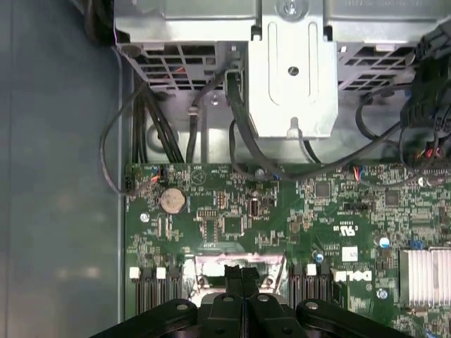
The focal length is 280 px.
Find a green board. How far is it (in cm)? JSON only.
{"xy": [335, 224], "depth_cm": 23.1}
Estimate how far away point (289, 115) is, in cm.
15.0
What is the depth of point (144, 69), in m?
0.19
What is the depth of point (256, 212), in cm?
22.2
